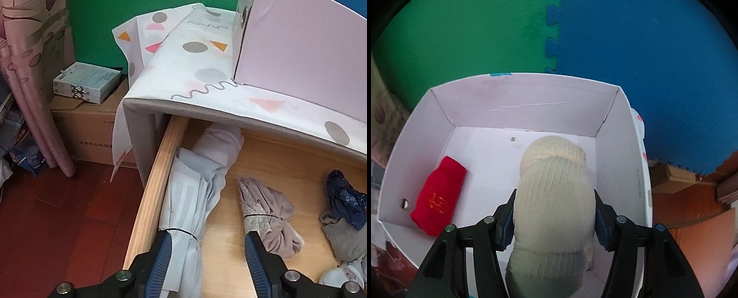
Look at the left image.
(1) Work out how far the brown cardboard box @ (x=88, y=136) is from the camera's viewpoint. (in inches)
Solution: 22 in
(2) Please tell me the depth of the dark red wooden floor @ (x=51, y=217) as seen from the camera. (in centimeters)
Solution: 55 cm
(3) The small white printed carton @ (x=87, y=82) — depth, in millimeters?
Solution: 528 mm
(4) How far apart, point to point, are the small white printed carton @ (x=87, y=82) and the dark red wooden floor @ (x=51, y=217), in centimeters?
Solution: 43 cm
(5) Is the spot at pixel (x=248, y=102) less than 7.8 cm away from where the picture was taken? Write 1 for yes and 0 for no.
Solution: 0
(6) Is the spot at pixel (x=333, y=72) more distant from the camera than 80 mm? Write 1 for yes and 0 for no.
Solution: 1
